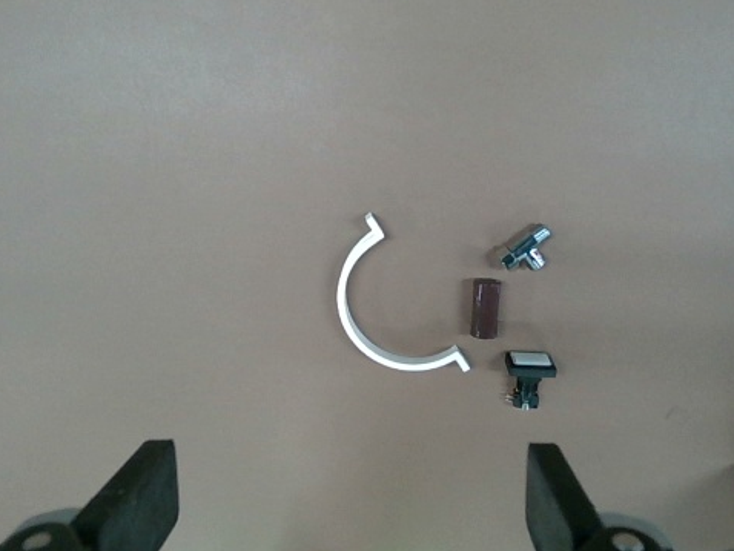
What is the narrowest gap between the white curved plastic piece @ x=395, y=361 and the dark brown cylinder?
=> 2.1 centimeters
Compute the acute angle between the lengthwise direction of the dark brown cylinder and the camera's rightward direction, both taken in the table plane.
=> 89°
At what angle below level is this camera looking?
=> 77°
